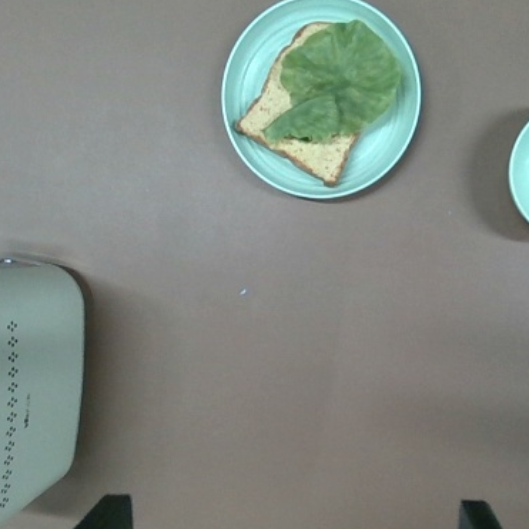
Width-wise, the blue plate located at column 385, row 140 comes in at 20.0 centimeters.
